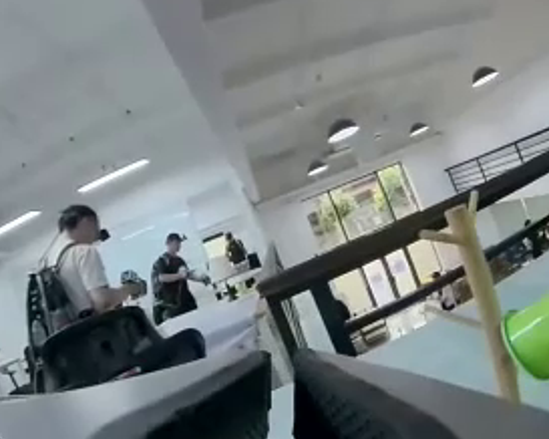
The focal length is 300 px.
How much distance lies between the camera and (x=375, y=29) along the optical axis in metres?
4.375

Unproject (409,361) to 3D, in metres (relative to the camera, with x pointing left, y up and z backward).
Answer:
(-0.307, -0.331, -0.636)

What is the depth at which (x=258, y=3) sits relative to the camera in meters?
3.214

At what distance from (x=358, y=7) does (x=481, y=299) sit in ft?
15.969

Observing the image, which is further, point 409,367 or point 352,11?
point 352,11

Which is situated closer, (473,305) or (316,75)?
(473,305)

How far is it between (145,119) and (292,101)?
2.866 m

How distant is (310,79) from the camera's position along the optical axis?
526.3 centimetres

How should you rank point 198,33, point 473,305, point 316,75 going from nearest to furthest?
1. point 473,305
2. point 198,33
3. point 316,75

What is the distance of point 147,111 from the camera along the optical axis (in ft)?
14.343

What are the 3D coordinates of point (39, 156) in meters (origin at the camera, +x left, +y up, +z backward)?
(3.782, 0.967, -4.145)

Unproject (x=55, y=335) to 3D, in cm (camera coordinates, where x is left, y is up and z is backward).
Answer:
(52.8, -28.4, -62.8)

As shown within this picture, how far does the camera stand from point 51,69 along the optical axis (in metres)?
2.846

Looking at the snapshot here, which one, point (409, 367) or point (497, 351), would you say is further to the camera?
point (409, 367)

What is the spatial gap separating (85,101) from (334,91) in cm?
466.0

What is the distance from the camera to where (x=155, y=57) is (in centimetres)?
340.9

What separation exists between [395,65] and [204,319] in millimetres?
6190

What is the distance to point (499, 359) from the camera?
0.244m

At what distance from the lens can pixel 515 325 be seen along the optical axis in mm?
224

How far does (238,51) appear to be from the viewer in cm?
394.1

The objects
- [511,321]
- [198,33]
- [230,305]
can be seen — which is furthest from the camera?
[230,305]

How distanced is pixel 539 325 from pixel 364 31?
5.395 meters

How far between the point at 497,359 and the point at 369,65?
6.273m
